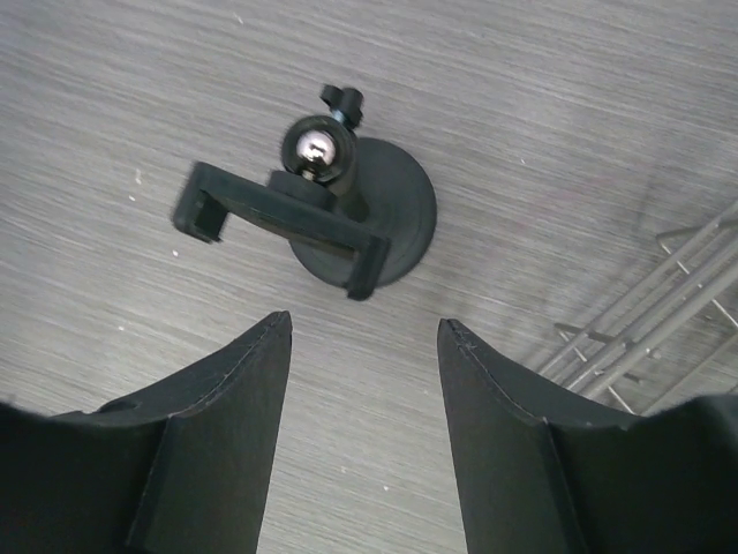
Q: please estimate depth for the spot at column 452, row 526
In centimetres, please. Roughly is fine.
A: 33 cm
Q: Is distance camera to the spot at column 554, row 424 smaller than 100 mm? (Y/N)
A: Y
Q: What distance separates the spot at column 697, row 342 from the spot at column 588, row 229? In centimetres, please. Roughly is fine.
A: 11 cm
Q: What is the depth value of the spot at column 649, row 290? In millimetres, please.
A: 325 mm
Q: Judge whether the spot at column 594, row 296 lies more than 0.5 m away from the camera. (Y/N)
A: N
